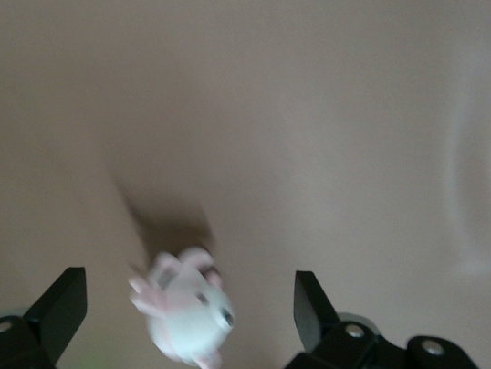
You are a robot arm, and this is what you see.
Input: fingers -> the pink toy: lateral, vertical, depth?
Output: The displacement from the fingertips to the pink toy in the end-effector frame is 2.7 cm to the left, 17.6 cm down and 31.7 cm forward.
